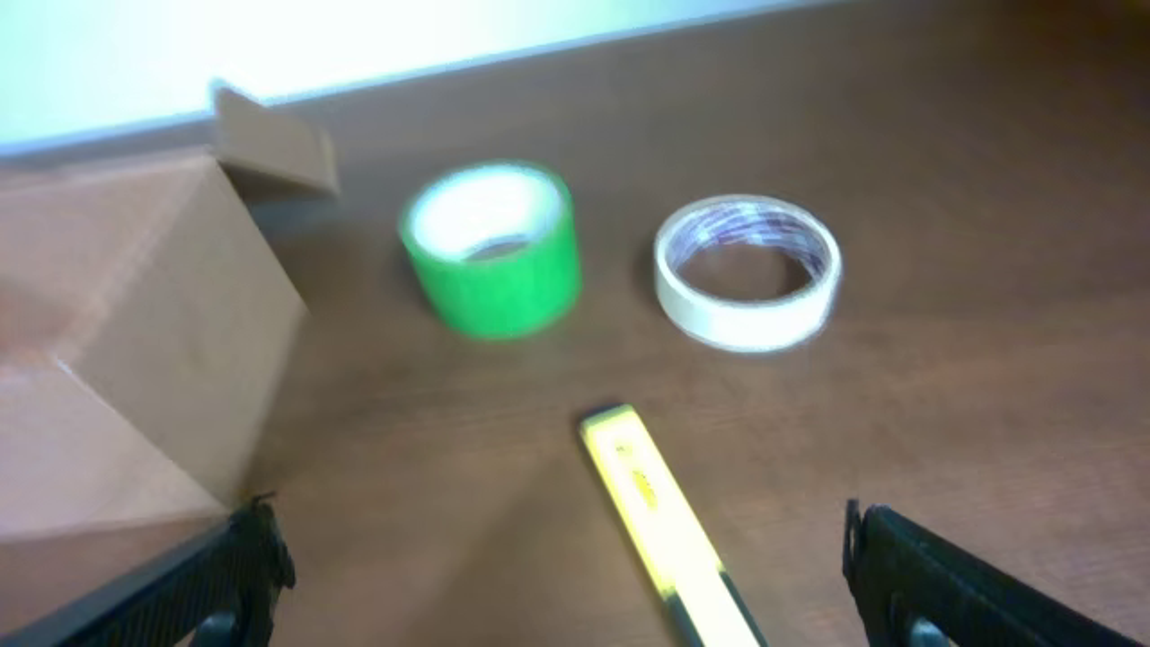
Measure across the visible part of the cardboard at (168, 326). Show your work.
Real size ≈ 16.9 cm
Edges: (168, 151), (168, 516)
Size in the image = 516 - 151 = 365 px
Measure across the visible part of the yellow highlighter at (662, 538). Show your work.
Real size ≈ 2.5 cm
Edges: (637, 552), (696, 520)
Size in the image = √((696 - 637)² + (552 - 520)²) = 67 px
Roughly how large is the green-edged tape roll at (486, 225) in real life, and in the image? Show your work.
Real size ≈ 8.2 cm
Edges: (415, 271), (574, 231)
Size in the image = √((574 - 415)² + (271 - 231)²) = 164 px
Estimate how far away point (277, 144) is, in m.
0.32
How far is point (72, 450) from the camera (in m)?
0.21
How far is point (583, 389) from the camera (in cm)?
28.0
